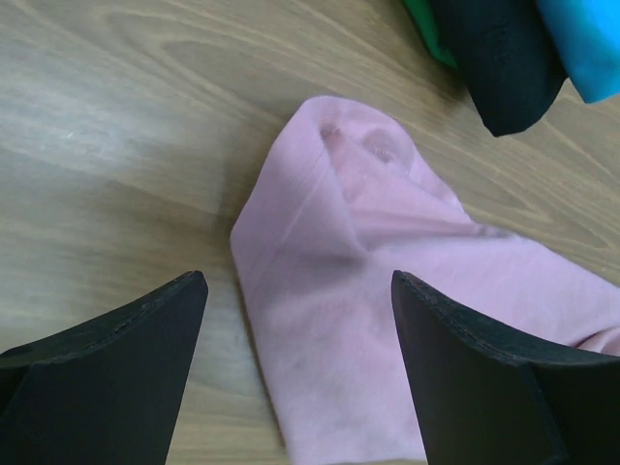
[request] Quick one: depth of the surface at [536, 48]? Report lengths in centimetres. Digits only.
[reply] 17.8
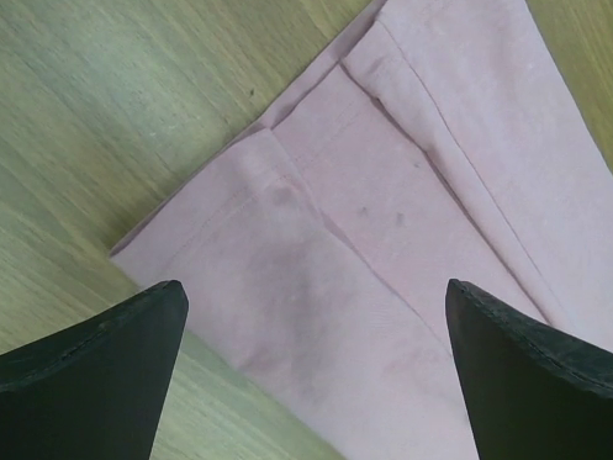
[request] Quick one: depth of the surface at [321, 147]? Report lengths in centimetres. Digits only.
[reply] 25.0
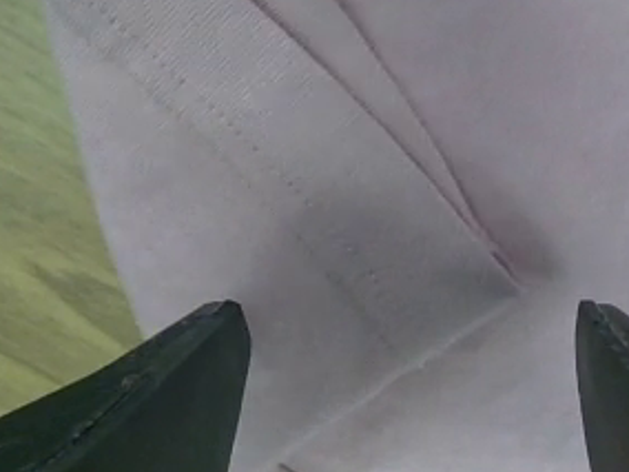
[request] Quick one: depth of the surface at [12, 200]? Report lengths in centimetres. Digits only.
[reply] 17.6
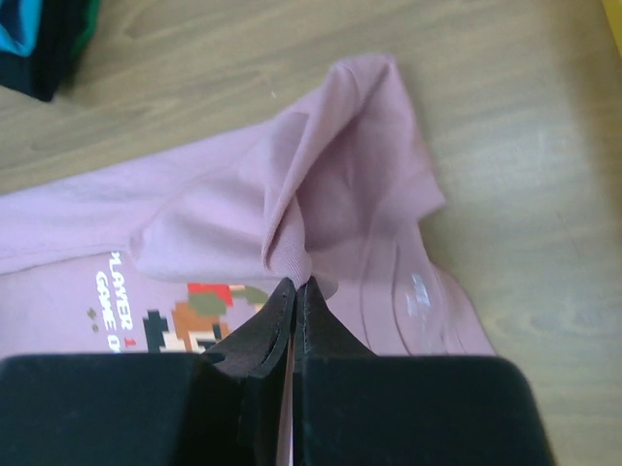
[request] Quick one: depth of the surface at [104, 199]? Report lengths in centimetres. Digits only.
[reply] 34.5
